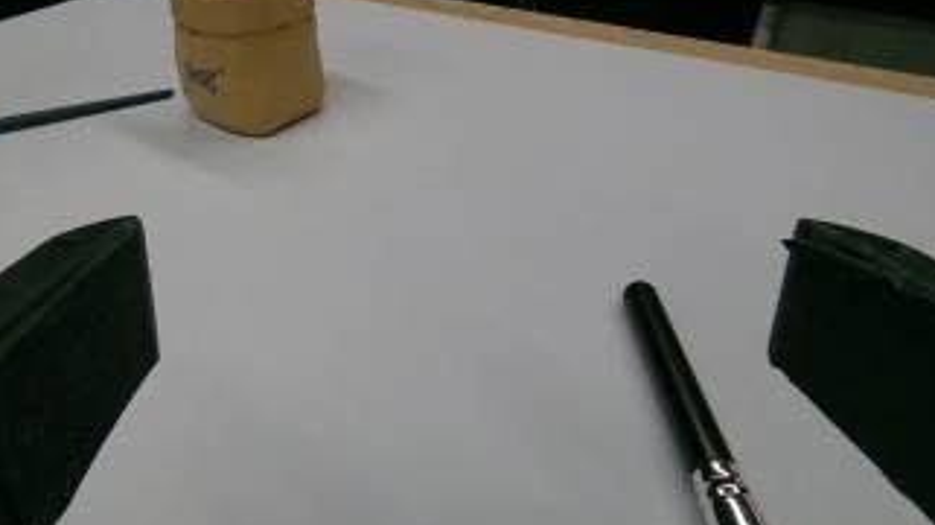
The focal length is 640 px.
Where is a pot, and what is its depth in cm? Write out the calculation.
Position in the image: (246, 45)
Edges: (174, 40), (312, 2)
Apparent size = sqrt((312 - 174)^2 + (40 - 2)^2) = 143 px
True size ≈ 7.7 cm
Distance from the camera = focal length * true size / apparent size = 640 * 7.7 / 143 = 34.5 cm
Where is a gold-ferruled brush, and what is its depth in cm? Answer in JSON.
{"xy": [42, 121], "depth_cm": 37.1}
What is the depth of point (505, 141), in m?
0.332
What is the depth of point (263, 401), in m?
0.199
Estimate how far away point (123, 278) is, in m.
0.079
